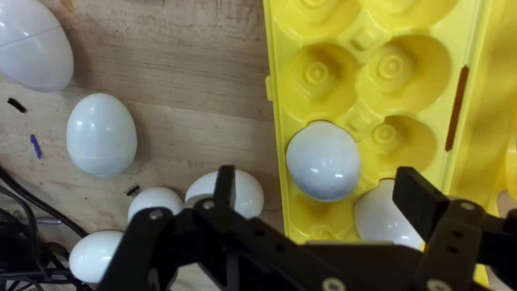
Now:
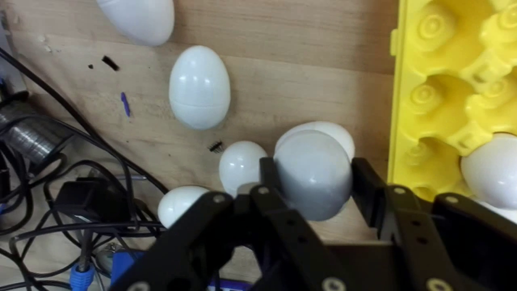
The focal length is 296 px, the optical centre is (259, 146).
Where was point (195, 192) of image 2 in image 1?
[112, 238]
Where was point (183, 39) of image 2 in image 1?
[91, 84]
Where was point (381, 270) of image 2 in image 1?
on the gripper
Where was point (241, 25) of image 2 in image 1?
[147, 73]
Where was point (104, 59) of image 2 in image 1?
[10, 101]
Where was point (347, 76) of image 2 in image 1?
[254, 125]
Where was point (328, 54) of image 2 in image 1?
[235, 104]
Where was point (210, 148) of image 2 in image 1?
[126, 193]
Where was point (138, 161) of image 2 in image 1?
[54, 203]
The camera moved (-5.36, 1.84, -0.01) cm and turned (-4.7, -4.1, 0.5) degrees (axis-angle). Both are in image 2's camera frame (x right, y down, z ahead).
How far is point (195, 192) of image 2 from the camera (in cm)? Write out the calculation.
Same point in image 1: (112, 238)
Lens distortion: small
With the camera's turn undone = (112, 238) rotated by (4.7, 4.1, -0.5) degrees = (141, 211)
Parallax in x = 141 − 195 = -54 px
Pixels from centre = 141 − 259 = -118 px
Depth = (focal length × move right − pixels from centre × move ahead) / parallax = (296 × (-5.36) − (-118) × (-0.01)) / (-54) = (-1586.56 − 1.18) / (-54) = -1587.74 / (-54) = 29.4 cm
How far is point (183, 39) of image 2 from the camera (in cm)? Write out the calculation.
Same point in image 1: (91, 84)
Lens distortion: small
With the camera's turn undone = (91, 84) rotated by (4.7, 4.1, -0.5) degrees = (114, 62)
Parallax in x = 114 − 183 = -69 px
Pixels from centre = 114 − 259 = -145 px
Depth = (focal length × move right − pixels from centre × move ahead) / parallax = (296 × (-5.36) − (-145) × (-0.01)) / (-69) = (-1586.56 − 1.45) / (-69) = -1588.01 / (-69) = 23.0 cm
